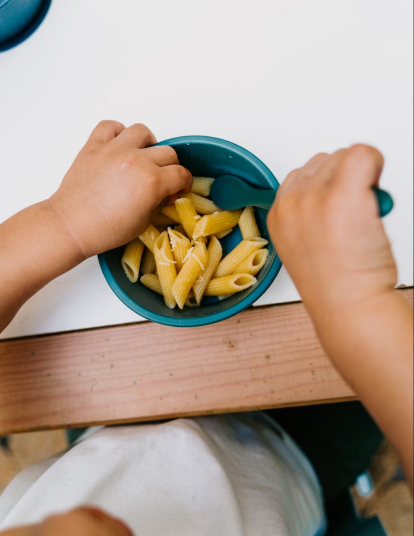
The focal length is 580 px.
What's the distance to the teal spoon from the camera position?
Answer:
35.3 cm
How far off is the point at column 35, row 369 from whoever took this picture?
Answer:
39.8 cm
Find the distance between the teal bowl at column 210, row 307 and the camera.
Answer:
37.5 cm
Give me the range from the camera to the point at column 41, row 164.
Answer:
42.8 cm
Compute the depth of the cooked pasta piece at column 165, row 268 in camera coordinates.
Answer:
37.6 cm
